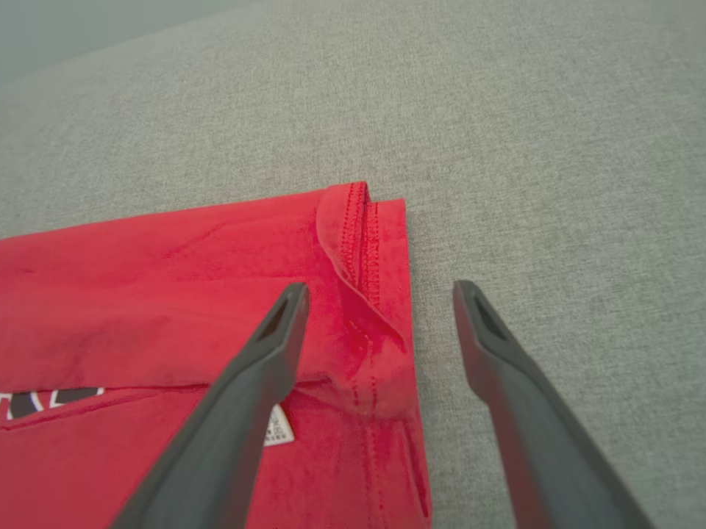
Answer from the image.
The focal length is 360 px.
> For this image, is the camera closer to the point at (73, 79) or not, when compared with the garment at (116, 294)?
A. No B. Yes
A.
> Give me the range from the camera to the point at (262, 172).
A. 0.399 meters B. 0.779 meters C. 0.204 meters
C.
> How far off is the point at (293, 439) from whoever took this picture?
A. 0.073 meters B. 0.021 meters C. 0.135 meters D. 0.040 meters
C.
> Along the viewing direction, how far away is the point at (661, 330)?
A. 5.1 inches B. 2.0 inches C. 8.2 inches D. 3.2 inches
A.
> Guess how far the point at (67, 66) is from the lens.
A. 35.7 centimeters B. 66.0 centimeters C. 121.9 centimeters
A.
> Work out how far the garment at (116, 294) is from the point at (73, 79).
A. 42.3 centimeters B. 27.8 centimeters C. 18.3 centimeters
B.
